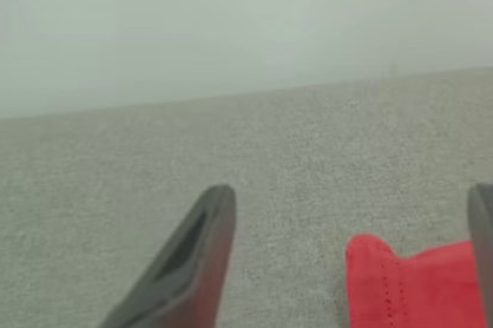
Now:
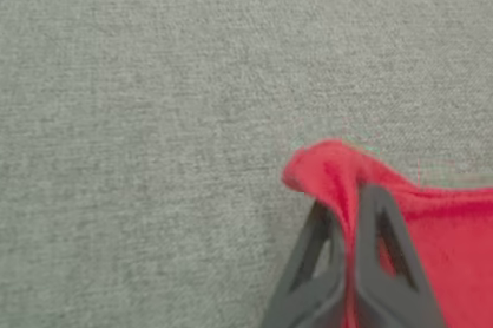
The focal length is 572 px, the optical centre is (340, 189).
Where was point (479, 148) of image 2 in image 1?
[444, 204]
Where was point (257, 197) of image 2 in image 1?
[316, 236]
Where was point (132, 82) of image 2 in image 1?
[248, 183]
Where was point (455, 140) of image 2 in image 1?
[430, 202]
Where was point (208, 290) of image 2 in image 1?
[291, 278]
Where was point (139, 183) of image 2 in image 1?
[255, 232]
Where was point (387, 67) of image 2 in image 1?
[393, 164]
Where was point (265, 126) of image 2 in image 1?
[320, 201]
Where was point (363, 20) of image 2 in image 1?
[381, 138]
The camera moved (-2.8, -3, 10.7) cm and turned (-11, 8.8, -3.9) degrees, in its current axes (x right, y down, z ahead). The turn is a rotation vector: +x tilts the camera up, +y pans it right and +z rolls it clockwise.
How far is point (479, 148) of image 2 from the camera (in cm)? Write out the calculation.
In image 1: (444, 204)
Lens distortion: small
With the camera's turn undone = (444, 204) rotated by (11, -8.8, 3.9) degrees = (358, 98)
Parallax in x = 358 - 479 = -121 px
Pixels from centre = 358 - 340 = 18 px
Depth = (focal length × move right - pixels from centre × move ahead) / parallax = (572 × (-2.8) - 18 × 10.7) / (-121) = (-1601.6 - 192.6) / (-121) = -1794.2 / (-121) = 14.8 cm
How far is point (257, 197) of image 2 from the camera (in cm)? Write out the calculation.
In image 1: (316, 236)
Lens distortion: small
With the camera's turn undone = (316, 236) rotated by (11, -8.8, 3.9) degrees = (227, 121)
Parallax in y = 121 - 197 = -76 px
Pixels from centre = 121 - 189 = -68 px
Depth = (focal length × move down - pixels from centre × move ahead) / parallax = (572 × (-3) - (-68) × 10.7) / (-76) = (-1716 - (-727.6)) / (-76) = -988.4 / (-76) = 13.0 cm
